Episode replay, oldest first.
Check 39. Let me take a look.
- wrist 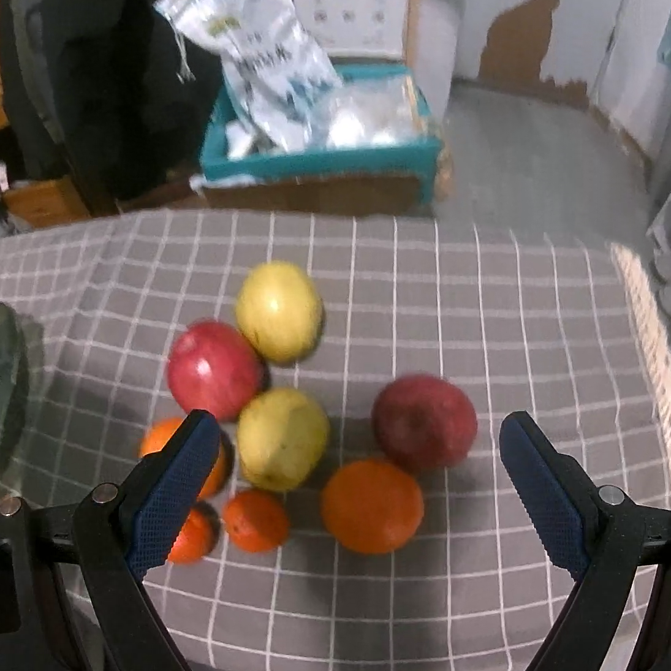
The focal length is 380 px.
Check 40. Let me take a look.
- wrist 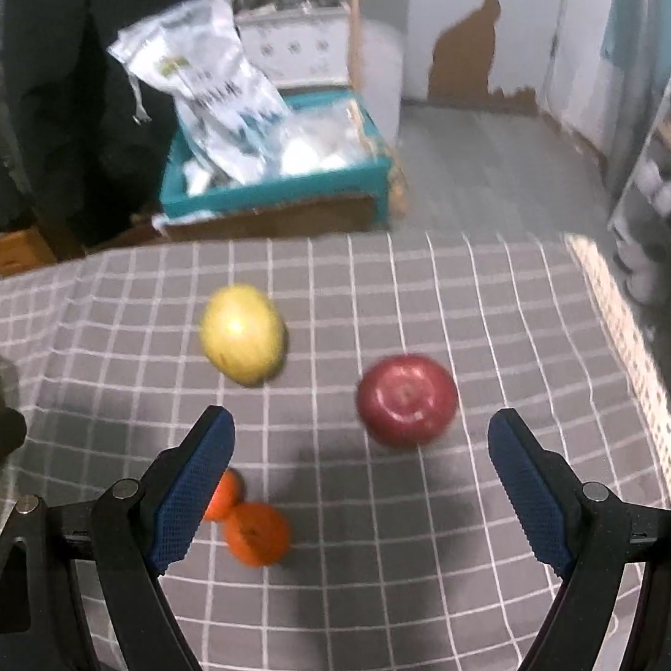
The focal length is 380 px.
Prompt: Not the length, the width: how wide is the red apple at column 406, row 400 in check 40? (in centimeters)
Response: about 7.0 cm

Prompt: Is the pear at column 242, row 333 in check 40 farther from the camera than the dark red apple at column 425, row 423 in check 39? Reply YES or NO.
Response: YES

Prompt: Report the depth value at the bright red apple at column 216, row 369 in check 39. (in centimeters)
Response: about 23.8 cm

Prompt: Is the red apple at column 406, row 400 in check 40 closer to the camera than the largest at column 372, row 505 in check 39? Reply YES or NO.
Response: NO

